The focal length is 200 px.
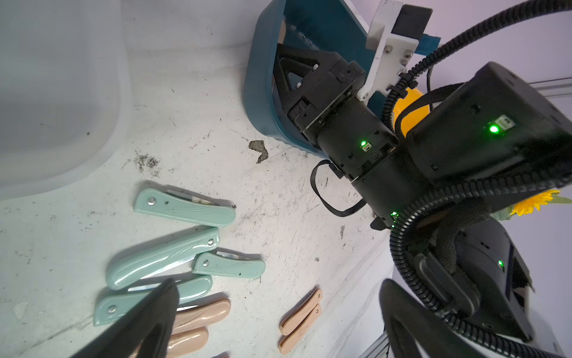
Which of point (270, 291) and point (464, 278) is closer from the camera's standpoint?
point (464, 278)

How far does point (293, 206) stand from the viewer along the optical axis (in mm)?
307

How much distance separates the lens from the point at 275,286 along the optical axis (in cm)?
30.1

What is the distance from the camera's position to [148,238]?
0.610 feet

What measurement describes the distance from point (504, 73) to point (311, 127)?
0.117 meters

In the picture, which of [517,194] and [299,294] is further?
[299,294]

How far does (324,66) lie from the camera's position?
0.178m

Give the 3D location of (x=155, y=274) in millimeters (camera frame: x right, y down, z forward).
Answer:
(-117, 85, 186)

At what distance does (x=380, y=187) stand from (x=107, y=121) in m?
0.222

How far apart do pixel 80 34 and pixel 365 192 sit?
0.796 feet

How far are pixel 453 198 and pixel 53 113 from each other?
27.8 cm

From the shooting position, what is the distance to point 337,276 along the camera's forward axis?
0.417 m

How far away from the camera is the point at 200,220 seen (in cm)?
20.6

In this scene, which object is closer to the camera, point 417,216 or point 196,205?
point 417,216

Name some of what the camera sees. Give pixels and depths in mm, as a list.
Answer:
- white box (47, 77): 135 mm

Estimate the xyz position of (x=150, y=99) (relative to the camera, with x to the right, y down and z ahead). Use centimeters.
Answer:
(-11.4, -6.3, 17.5)

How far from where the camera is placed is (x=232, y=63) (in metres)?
0.219

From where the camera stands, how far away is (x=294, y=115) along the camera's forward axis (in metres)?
0.181
